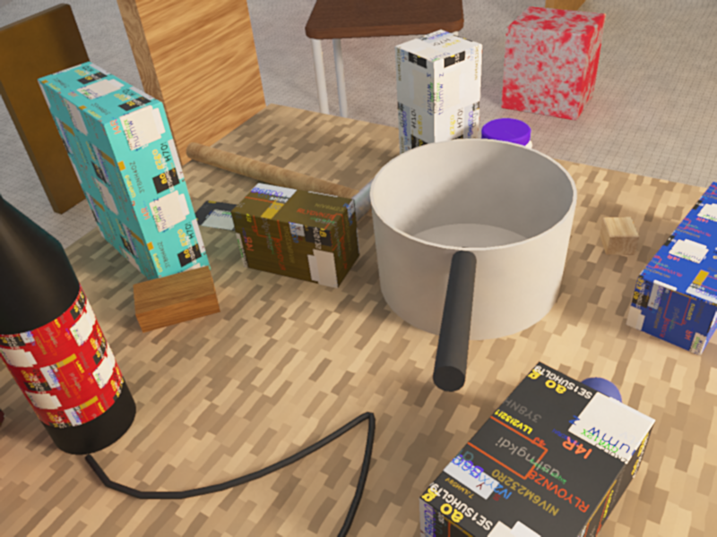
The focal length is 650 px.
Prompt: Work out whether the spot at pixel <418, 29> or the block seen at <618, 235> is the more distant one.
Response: the spot at pixel <418, 29>

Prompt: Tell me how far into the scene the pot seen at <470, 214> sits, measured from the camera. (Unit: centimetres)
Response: 77.6 centimeters

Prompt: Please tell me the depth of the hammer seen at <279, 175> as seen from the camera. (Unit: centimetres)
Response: 87.2 centimeters

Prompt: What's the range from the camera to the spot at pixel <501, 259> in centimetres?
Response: 57.5 centimeters

